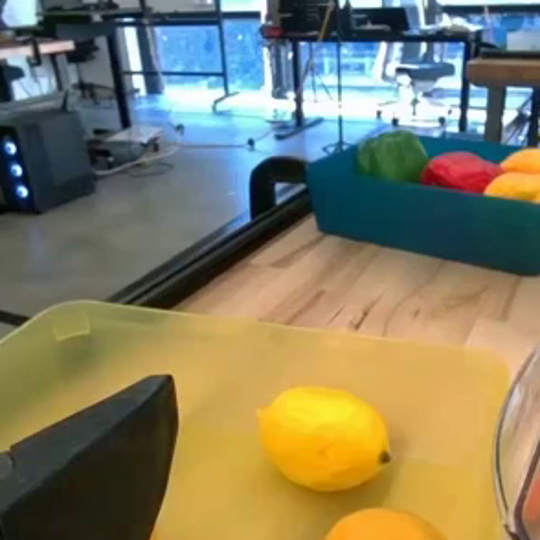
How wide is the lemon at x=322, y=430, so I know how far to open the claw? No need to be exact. approximately 6 cm
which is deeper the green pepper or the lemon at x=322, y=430 the green pepper
